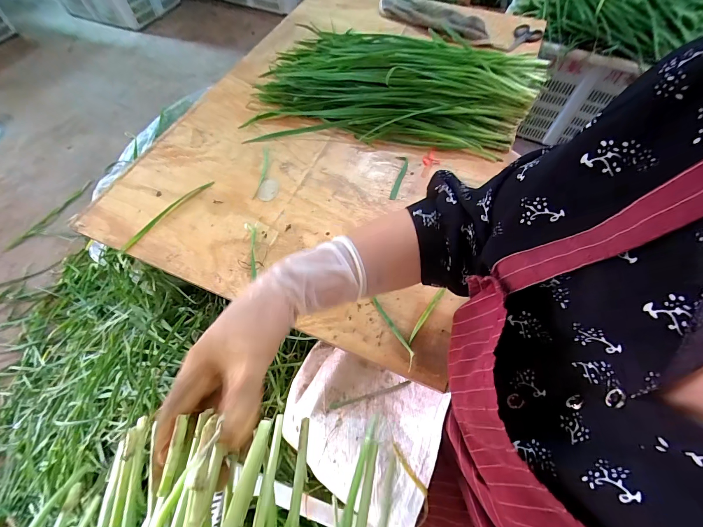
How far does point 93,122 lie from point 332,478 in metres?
2.00

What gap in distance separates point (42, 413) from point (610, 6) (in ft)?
6.63

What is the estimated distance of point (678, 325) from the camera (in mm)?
160

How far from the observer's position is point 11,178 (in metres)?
1.26

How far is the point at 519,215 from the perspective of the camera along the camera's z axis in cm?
22.0

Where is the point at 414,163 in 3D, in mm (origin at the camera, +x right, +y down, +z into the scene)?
(110, -176, 547)

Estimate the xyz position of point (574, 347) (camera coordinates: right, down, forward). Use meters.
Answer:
(0.150, 0.056, 0.209)

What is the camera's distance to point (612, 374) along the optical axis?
0.19 metres

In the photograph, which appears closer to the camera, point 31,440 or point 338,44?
point 338,44

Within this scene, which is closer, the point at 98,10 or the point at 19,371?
the point at 19,371

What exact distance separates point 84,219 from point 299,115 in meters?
0.40

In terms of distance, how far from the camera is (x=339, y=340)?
15.50 inches

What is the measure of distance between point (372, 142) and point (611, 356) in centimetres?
48.6

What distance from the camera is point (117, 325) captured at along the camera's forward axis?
2.586ft

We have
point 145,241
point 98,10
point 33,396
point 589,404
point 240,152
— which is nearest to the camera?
point 589,404

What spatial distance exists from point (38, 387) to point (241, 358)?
41.63 inches

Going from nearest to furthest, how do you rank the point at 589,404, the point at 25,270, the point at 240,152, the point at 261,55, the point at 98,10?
the point at 589,404
the point at 240,152
the point at 261,55
the point at 25,270
the point at 98,10

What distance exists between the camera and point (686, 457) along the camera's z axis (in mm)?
147

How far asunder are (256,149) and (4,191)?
1385 mm

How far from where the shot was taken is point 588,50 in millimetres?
1027

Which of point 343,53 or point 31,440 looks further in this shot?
point 31,440

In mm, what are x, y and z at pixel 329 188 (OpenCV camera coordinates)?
(-36, -125, 517)

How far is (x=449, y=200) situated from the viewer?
0.29 m
